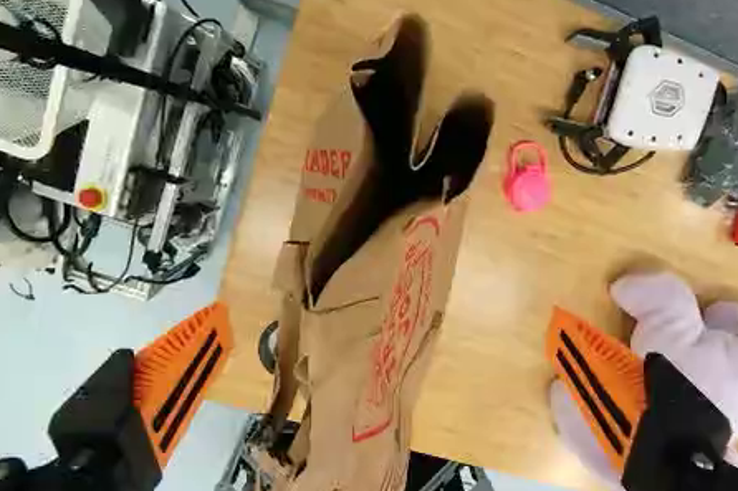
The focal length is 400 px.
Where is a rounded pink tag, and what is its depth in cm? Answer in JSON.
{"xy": [528, 190], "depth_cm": 46.1}
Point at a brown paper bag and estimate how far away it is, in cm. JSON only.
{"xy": [340, 356], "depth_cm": 19.2}
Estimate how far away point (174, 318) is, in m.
1.20
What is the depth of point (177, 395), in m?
0.13
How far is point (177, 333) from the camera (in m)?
0.15
